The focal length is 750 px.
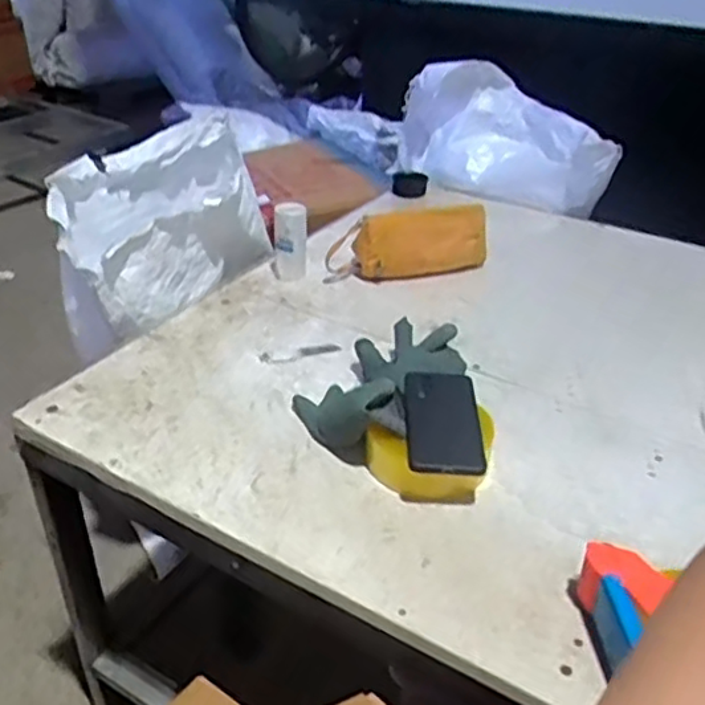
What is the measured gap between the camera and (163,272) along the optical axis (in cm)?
109.2

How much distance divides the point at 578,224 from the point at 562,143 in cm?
30.3

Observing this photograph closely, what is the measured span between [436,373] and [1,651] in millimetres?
896

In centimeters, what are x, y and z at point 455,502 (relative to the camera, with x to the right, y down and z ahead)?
(10.7, 15.6, 78.5)

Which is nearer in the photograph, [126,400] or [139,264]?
[126,400]

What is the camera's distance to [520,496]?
2.647 ft

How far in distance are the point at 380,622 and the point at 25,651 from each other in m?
0.859

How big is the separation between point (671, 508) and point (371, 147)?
2.069 metres

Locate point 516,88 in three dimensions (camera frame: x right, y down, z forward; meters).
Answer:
(0.395, -0.638, 1.821)

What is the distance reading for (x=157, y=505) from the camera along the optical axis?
761mm

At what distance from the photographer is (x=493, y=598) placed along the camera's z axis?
68.7 centimetres

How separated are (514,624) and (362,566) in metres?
0.145

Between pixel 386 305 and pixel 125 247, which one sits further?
pixel 386 305

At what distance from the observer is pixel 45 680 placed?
3.976 feet

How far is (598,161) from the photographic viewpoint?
1.789m

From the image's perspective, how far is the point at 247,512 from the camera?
2.499 ft

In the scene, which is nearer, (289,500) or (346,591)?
(346,591)

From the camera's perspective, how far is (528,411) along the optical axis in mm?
931

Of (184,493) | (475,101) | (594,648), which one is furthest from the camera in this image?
(475,101)

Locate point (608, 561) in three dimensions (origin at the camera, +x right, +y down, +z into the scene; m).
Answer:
(0.220, 0.179, 0.647)

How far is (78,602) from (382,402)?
54.7 centimetres

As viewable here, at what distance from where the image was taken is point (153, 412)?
2.894 feet

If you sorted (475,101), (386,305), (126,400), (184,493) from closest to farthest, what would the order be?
(184,493) → (126,400) → (386,305) → (475,101)
